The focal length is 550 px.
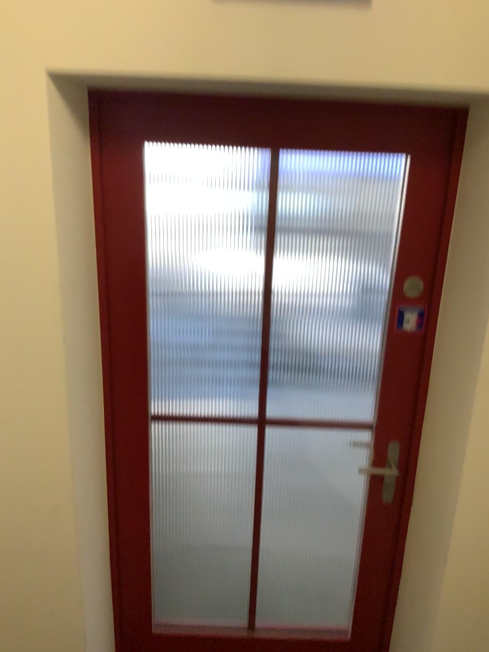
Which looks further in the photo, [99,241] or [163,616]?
[163,616]

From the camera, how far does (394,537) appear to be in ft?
6.33

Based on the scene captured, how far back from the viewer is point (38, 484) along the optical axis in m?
1.48

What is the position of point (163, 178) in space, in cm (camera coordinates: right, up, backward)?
(-24, 42, -159)

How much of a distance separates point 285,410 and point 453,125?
1.69m

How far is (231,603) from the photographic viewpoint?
250 centimetres

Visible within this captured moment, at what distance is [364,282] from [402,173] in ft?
3.45

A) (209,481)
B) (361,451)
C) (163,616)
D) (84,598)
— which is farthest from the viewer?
(209,481)

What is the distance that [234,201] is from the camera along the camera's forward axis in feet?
5.34

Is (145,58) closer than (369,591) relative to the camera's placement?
Yes

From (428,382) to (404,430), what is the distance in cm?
18

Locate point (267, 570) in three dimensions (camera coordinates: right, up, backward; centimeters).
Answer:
(11, -119, -266)

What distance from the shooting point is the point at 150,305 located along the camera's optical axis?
168 cm

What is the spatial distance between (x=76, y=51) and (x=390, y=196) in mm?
974

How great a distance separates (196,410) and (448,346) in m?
0.83

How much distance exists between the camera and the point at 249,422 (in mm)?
1898

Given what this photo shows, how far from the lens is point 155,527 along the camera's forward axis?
2.99 meters

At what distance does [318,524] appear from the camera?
2854 millimetres

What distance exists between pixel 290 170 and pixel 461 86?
21.2 inches

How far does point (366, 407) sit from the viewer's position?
291 centimetres

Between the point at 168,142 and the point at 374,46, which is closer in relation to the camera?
the point at 374,46

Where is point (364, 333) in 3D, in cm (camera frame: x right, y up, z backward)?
(64, -5, -294)

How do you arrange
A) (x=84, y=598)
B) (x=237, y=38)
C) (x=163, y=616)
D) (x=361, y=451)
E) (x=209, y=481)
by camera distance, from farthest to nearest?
(x=209, y=481), (x=163, y=616), (x=361, y=451), (x=84, y=598), (x=237, y=38)
